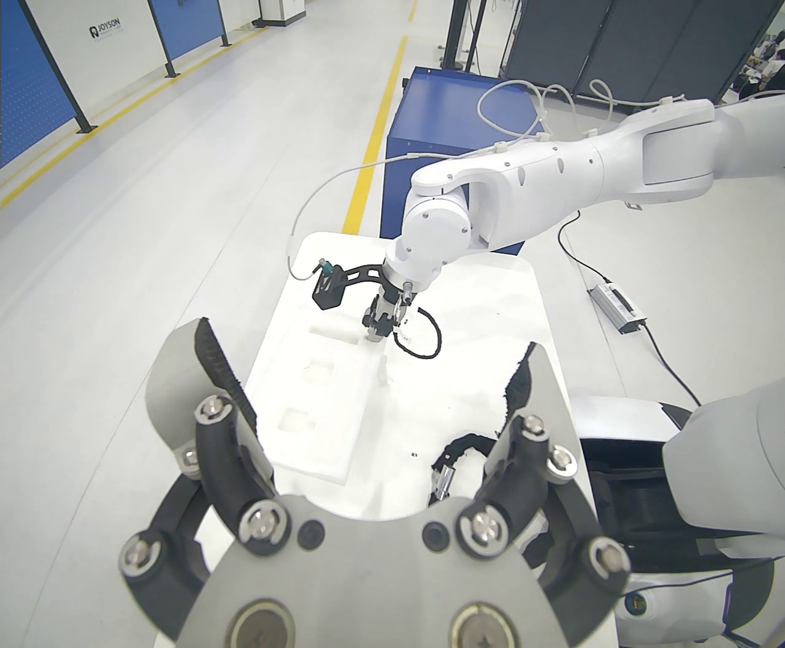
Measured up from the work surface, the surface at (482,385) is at 0 centimeters.
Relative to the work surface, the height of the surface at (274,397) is 3 centimeters.
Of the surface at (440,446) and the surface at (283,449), the surface at (283,449) is higher.
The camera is 49 centimeters above the work surface.
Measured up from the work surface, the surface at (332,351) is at 3 centimeters.
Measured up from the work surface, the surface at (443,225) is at 32 centimeters.
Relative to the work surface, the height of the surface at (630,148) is 39 centimeters.
